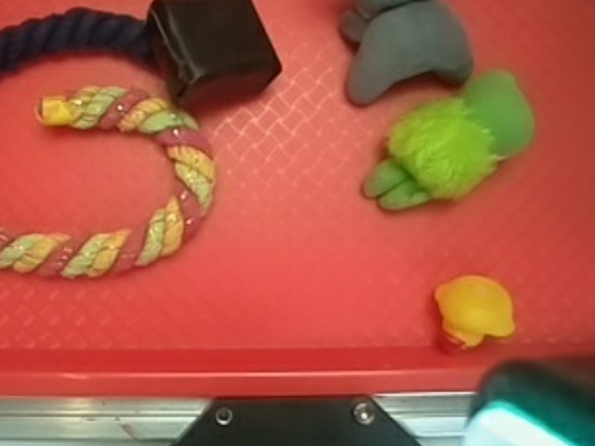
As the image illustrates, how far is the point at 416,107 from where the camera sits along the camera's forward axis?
291mm

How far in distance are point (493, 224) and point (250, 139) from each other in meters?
0.119

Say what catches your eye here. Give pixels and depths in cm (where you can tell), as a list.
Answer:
- green plush toy (451, 141): 27.3 cm
- yellow toy (474, 309): 28.0 cm
- small black block (213, 45): 25.2 cm
- pastel multicoloured rope (93, 253)
- grey plush rabbit (406, 22): 27.6 cm
- red tray (234, 331): 28.2 cm

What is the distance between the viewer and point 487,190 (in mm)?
303

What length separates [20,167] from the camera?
27.3 centimetres

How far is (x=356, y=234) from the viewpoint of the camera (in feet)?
0.959

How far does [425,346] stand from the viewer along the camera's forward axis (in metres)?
0.294

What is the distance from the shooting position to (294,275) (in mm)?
287

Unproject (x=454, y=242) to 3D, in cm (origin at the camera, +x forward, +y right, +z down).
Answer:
(29.9, 7.2, 0.9)

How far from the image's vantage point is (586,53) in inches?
12.39

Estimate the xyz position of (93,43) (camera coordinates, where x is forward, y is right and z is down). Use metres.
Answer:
(0.270, -0.088, -0.078)

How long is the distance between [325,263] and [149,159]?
0.091 metres

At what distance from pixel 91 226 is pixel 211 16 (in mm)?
103

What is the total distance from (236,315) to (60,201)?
9.3 centimetres

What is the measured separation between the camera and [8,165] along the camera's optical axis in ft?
0.894
